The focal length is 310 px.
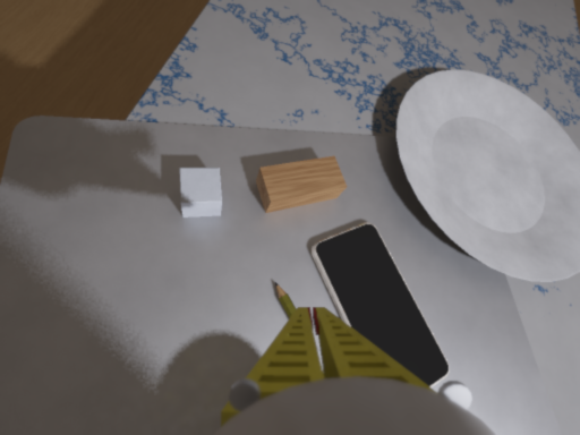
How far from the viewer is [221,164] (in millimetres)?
286

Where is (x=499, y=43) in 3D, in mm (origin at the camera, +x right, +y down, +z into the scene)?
(329, -274, 486)

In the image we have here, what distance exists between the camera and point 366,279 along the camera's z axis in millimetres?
271

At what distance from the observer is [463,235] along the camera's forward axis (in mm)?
305

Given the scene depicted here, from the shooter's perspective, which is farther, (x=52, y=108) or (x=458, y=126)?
(x=52, y=108)

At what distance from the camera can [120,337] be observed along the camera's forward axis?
21.7 centimetres

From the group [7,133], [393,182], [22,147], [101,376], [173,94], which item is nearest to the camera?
[101,376]

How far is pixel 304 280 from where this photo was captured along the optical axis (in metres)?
0.27

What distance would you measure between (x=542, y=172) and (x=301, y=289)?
1.148 feet

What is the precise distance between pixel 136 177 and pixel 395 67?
0.34 m

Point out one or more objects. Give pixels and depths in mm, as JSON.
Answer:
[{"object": "cube", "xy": [201, 192], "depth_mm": 239}, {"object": "block", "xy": [299, 182], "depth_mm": 270}, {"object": "phone", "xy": [378, 300], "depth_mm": 266}, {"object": "plate", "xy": [493, 173], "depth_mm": 365}]

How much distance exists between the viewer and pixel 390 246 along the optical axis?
29.9 centimetres

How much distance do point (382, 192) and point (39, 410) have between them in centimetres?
31.9

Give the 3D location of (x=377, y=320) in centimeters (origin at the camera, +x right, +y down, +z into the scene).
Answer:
(7.4, 8.6, 26.0)

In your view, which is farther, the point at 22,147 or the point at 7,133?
the point at 7,133

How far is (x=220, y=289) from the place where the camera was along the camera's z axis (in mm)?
245

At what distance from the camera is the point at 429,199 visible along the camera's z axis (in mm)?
309

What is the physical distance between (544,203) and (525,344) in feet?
0.57
